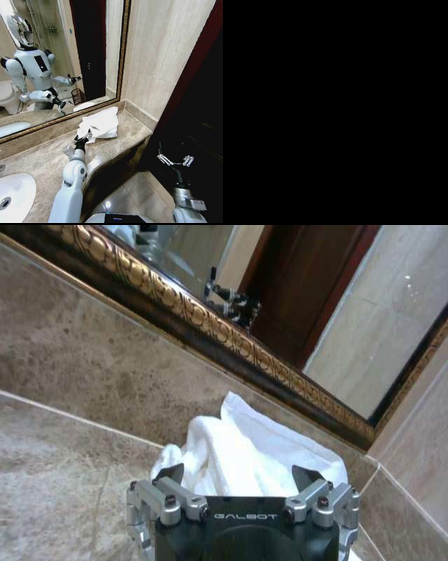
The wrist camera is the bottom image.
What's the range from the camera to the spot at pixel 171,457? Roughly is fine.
278mm.
